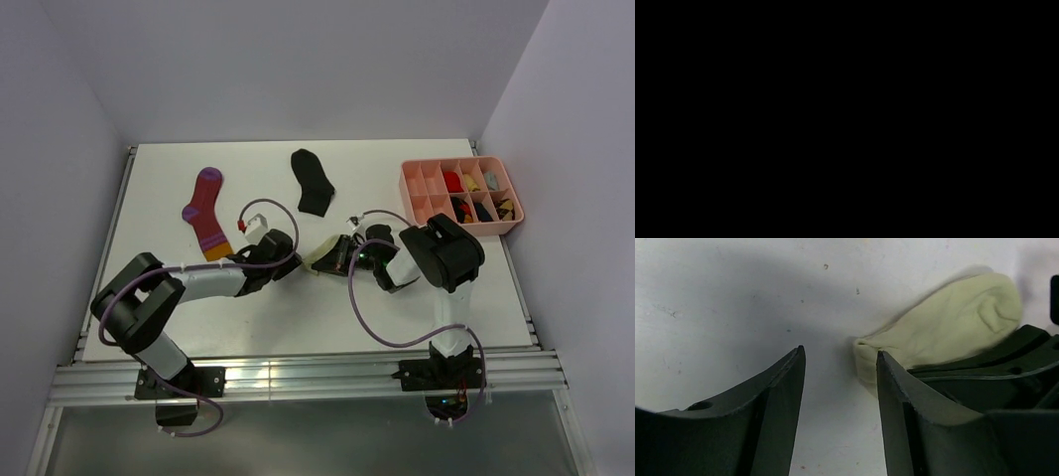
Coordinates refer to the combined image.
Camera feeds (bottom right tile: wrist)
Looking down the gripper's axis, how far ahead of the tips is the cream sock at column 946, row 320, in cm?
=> about 5.3 centimetres
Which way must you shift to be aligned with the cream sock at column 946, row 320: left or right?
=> right
